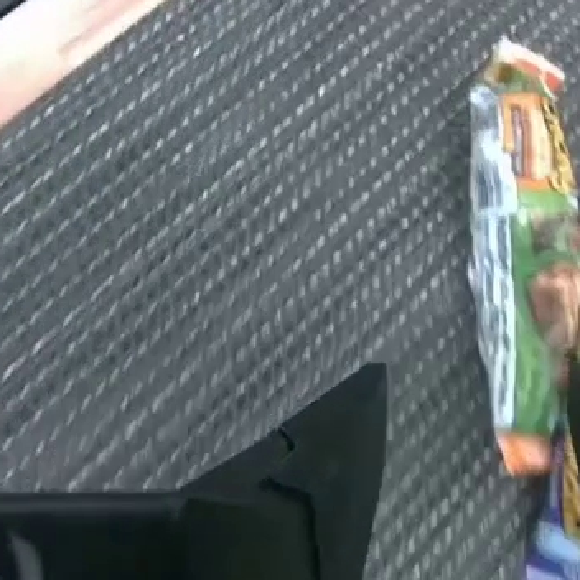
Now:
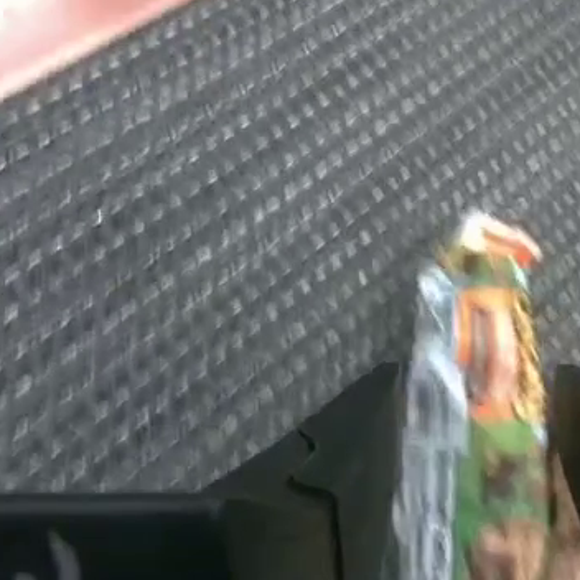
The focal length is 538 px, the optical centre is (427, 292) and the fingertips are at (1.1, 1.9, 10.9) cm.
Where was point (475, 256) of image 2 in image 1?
[509, 67]
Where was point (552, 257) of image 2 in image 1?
[575, 85]
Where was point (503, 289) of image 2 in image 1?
[533, 95]
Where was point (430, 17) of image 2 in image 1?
out of view
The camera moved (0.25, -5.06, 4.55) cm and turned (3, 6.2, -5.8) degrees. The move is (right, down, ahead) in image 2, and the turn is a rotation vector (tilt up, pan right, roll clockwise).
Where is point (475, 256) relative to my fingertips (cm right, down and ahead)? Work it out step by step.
Match in image 1: (509, 67)
Lens distortion: small
Corrected for the turn = (509, 67) rotated by (-3, -6.2, 5.8) degrees = (469, 108)
Parallax in y = 108 - 256 = -148 px
Pixels from centre = 108 - 292 = -184 px
Depth = (focal length * move down - pixels from centre * move ahead) / parallax = (538 * (-5.06) - (-184) * 4.55) / (-148) = (-2722.28 - (-837.2)) / (-148) = -1885.08 / (-148) = 12.7 cm
Right of the camera = (x - centre x) * depth / focal length = (475 - 427) * 12.7 / 538 = 1.1 cm
Down from the camera = (y - centre y) * depth / focal length = (256 - 292) * 12.7 / 538 = -0.8 cm
From the fingertips = (right, down, depth) - fingertips = (1.1, -0.8, 12.7) - (1.1, 1.9, 10.9) = (0.0, -2.7, 1.8) cm
If I closed now, would that point be between the fingertips? no
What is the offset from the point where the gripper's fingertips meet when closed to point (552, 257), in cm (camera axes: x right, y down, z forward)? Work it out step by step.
Match in image 1: (575, 85)
Lens distortion: small
Corrected for the turn = (575, 85) rotated by (-3, -6.2, 5.8) degrees = (530, 134)
Parallax in y = 134 - 257 = -123 px
Pixels from centre = 134 - 292 = -158 px
Depth = (focal length * move down - pixels from centre * move ahead) / parallax = (538 * (-5.06) - (-158) * 4.55) / (-123) = (-2722.28 - (-718.9)) / (-123) = -2003.38 / (-123) = 16.3 cm
Right of the camera = (x - centre x) * depth / focal length = (552 - 427) * 16.3 / 538 = 3.8 cm
Down from the camera = (y - centre y) * depth / focal length = (257 - 292) * 16.3 / 538 = -1.1 cm
From the fingertips = (right, down, depth) - fingertips = (3.8, -1.1, 16.3) - (1.1, 1.9, 10.9) = (2.7, -3.0, 5.4) cm
If I closed now, would that point be between the fingertips? no
